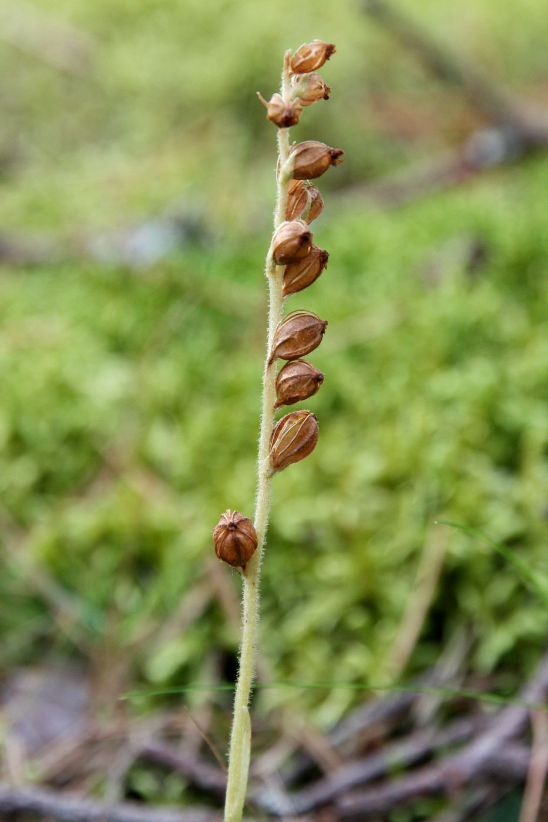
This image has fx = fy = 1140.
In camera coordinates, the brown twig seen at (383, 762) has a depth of 15.8 cm.
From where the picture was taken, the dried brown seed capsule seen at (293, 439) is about 11.2 cm away.
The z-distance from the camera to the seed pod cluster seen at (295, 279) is 11.2 cm.
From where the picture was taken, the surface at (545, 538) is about 18.3 cm away.
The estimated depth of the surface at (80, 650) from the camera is 19.4 cm.
